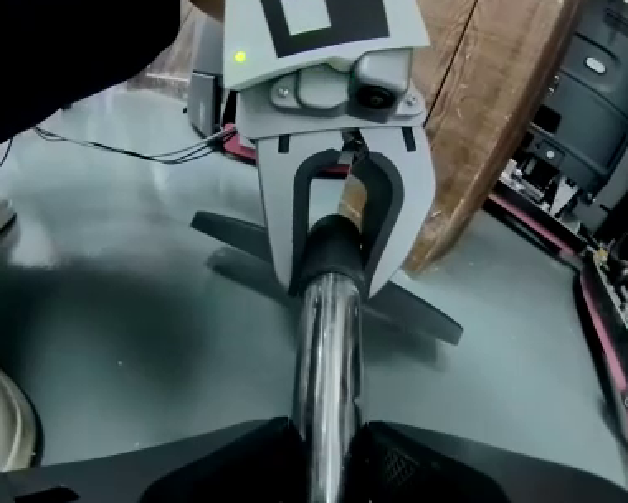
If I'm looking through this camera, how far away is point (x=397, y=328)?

24.4 cm

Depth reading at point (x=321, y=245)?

15.0 cm

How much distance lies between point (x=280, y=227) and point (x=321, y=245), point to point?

2.7 cm

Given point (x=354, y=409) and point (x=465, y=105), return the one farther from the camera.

Point (x=465, y=105)

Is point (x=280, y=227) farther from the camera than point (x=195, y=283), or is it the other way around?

Point (x=195, y=283)

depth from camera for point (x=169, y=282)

23.3 cm

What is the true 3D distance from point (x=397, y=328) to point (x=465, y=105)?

24.0 cm

